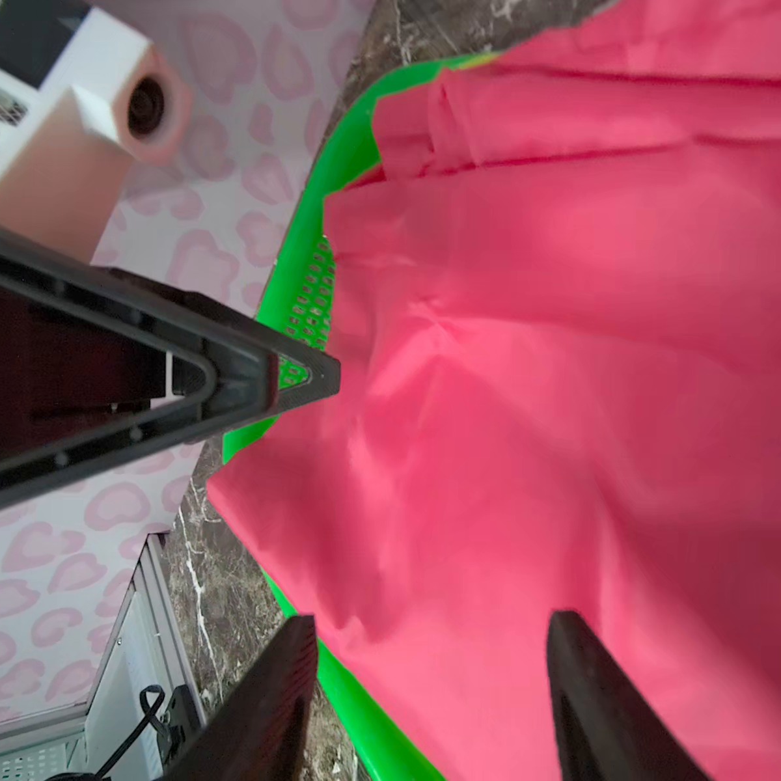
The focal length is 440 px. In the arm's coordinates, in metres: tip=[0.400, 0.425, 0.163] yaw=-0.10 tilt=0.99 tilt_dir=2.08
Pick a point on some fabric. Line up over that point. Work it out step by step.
Fabric: pixel (690, 343)
Where the gripper would land: (572, 603)
Error right in the image ≈ 0.046 m
Error up in the image ≈ 0.078 m
Image right, in the arm's axes = (cos(yaw), sin(yaw)) = (cos(-0.10), sin(-0.10)) = (0.995, -0.100)
Image up, in the arm's axes = (-sin(yaw), cos(yaw)) = (0.100, 0.995)
Move = error right * image right + error up * image up = 0.046 * (0.995, -0.100) + 0.078 * (0.100, 0.995) = (0.054, 0.073) m
New position = tip + move = (0.400, 0.425) + (0.054, 0.073) = (0.454, 0.498) m
Length of the move = sqrt(0.054^2 + 0.073^2) = 0.091 m
Already lined up (within 0.02 m)? 0.091 >= 0.02, so no
